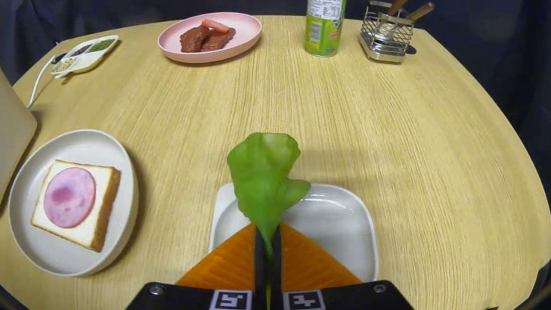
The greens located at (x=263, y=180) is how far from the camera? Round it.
15 cm.

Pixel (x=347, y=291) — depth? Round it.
7 cm.

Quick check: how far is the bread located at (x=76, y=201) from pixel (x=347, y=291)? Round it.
25 cm.

